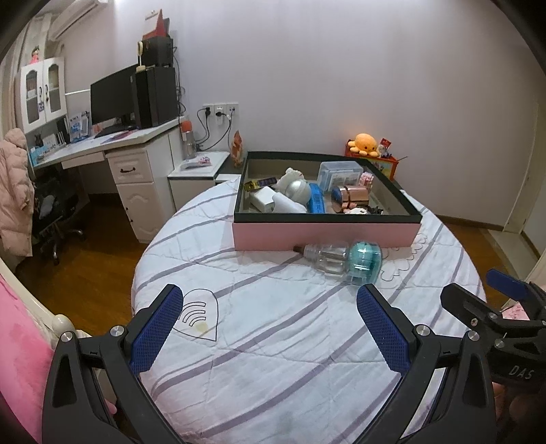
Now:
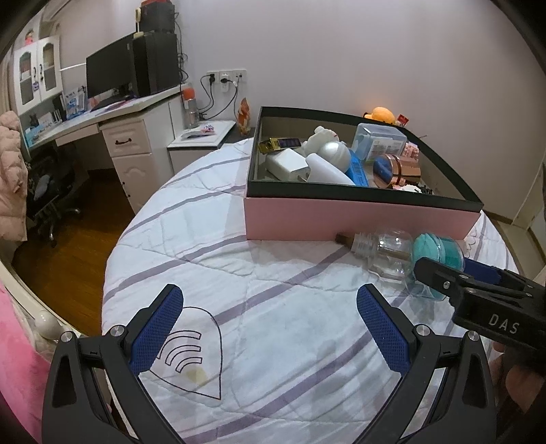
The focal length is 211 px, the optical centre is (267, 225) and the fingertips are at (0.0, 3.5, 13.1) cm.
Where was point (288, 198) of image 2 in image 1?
[260, 223]
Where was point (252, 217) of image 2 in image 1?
[237, 236]
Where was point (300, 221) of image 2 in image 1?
[268, 237]
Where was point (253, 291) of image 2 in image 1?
[238, 279]
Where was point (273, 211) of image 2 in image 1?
[250, 231]
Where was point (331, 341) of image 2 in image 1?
[285, 308]
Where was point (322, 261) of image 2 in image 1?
[283, 262]
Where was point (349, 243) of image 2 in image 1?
[302, 251]
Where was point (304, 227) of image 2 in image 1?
[271, 241]
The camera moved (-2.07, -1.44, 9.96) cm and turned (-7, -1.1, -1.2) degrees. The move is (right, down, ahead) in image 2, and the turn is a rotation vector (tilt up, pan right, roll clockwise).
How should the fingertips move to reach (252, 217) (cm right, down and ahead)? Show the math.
Same point in image 1: (237, 236)
Lens distortion: small
With the camera's turn undone = (237, 236) rotated by (7, 1.1, 1.2) degrees = (241, 210)
Parallax in x = 241 - 252 = -11 px
Pixels from centre = 241 - 267 = -26 px
Depth = (focal length * move right - pixels from centre * move ahead) / parallax = (211 * (-2.07) - (-26) * 9.96) / (-11) = (-436.77 - (-258.96)) / (-11) = -177.81 / (-11) = 16.2 cm
Right of the camera = (x - centre x) * depth / focal length = (252 - 267) * 16.2 / 211 = -1.2 cm
Down from the camera = (y - centre y) * depth / focal length = (217 - 225) * 16.2 / 211 = -0.6 cm
From the fingertips = (right, down, depth) - fingertips = (-1.2, -0.6, 16.2) - (0.0, 3.5, 13.1) = (-1.2, -4.1, 3.1) cm
Would the fingertips close on that exact spot? no
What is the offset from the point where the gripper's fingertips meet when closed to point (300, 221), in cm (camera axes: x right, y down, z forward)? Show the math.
Same point in image 1: (268, 237)
Lens distortion: small
With the camera's turn undone = (268, 237) rotated by (7, 1.1, 1.2) degrees = (272, 211)
Parallax in x = 272 - 300 = -28 px
Pixels from centre = 272 - 267 = 5 px
Depth = (focal length * move right - pixels from centre * move ahead) / parallax = (211 * (-2.07) - 5 * 9.96) / (-28) = (-436.77 - 49.8) / (-28) = -486.57 / (-28) = 17.4 cm
Right of the camera = (x - centre x) * depth / focal length = (300 - 267) * 17.4 / 211 = 2.7 cm
Down from the camera = (y - centre y) * depth / focal length = (221 - 225) * 17.4 / 211 = -0.3 cm
From the fingertips = (right, down, depth) - fingertips = (2.7, -0.3, 17.4) - (0.0, 3.5, 13.1) = (2.7, -3.8, 4.3) cm
Would the fingertips close on that exact spot? no
